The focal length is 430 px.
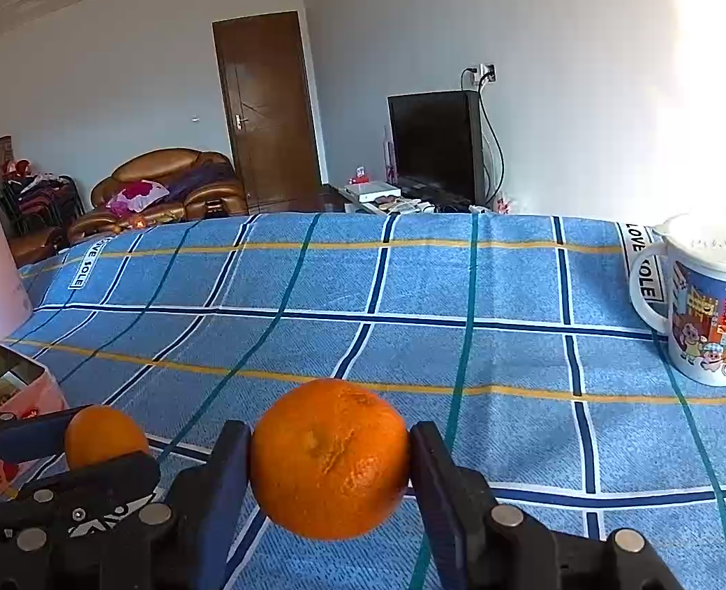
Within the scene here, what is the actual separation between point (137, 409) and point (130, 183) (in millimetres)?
3768

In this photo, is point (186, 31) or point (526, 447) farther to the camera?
point (186, 31)

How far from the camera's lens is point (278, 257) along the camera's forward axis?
0.402 m

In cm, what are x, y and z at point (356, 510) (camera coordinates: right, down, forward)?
(-0.1, 5.4, 9.8)

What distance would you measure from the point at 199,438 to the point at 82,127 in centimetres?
449.9

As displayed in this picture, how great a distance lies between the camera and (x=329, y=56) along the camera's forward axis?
3435 millimetres

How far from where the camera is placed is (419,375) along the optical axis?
27.4 cm

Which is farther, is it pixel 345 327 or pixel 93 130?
pixel 93 130

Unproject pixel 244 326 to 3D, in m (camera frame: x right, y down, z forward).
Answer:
(-0.100, 0.026, 0.353)

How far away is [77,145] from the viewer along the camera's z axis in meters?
3.428

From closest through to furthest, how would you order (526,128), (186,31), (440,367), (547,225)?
1. (440,367)
2. (547,225)
3. (526,128)
4. (186,31)

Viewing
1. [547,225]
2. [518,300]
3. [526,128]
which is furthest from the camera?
[526,128]

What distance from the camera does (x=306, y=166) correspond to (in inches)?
174.98

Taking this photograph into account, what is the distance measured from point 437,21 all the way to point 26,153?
4.065 meters

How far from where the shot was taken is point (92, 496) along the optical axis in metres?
0.108

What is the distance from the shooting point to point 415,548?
0.157 meters

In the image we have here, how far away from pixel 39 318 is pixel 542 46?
1509 mm

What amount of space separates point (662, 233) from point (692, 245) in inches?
0.97

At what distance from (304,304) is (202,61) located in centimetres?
429.9

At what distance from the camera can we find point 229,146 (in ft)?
13.315

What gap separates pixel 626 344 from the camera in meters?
0.278

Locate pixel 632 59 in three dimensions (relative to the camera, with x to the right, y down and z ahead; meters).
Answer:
(0.725, -0.630, 0.842)

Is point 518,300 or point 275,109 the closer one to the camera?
point 518,300
